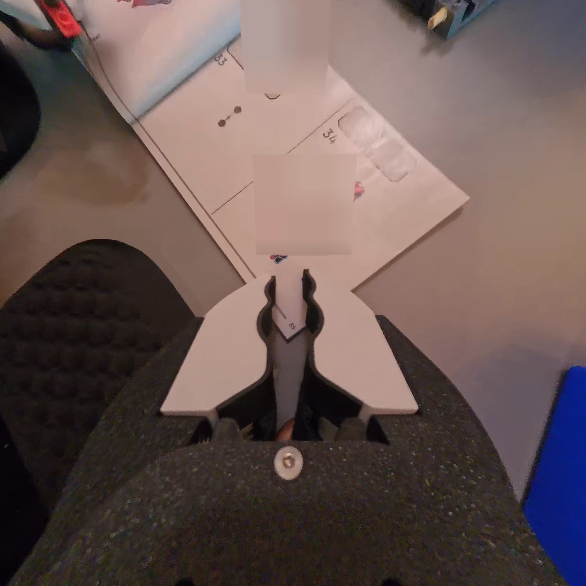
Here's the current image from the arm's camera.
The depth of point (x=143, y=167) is 6.8 in.
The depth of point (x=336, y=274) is 5.7 in.
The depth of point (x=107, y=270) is 5.8 in.
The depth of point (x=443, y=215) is 5.5 in.
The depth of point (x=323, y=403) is 2.8 in.
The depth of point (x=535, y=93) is 5.5 in.
